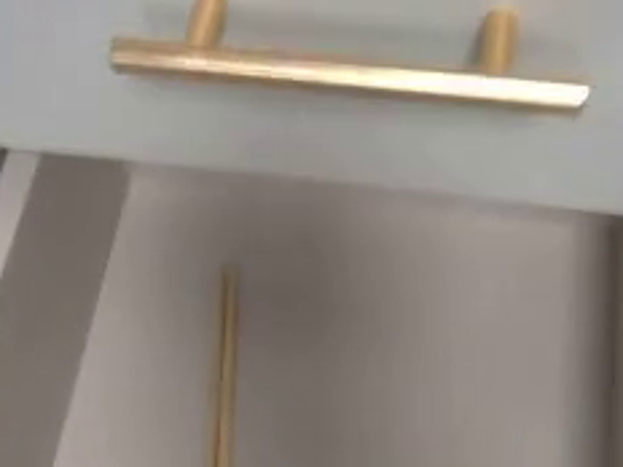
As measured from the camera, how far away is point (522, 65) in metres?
0.298

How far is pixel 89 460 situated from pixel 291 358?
0.131 metres

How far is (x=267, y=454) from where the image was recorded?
495 millimetres

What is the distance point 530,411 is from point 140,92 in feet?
0.929

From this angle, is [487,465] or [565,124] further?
[487,465]

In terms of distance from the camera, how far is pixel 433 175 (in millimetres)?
365

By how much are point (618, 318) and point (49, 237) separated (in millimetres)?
306

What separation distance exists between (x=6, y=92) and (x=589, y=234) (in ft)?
1.101

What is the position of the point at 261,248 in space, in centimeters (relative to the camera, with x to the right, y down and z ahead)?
(-3.0, 0.9, 54.0)

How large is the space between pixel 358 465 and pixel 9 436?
189 millimetres

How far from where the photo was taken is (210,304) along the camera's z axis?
1.739 ft

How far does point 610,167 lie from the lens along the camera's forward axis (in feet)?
1.131

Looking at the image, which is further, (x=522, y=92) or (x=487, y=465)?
(x=487, y=465)

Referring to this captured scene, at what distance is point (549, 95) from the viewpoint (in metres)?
0.270

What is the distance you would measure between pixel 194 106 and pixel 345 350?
8.46 inches

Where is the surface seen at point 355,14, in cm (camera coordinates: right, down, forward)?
(1.4, -6.8, 28.6)

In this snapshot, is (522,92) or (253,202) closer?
(522,92)

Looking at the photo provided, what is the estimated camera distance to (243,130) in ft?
1.156

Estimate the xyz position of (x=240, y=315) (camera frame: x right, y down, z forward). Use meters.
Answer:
(-0.042, 0.049, 0.525)

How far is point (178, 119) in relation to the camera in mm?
353

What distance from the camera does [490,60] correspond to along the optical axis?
0.282m
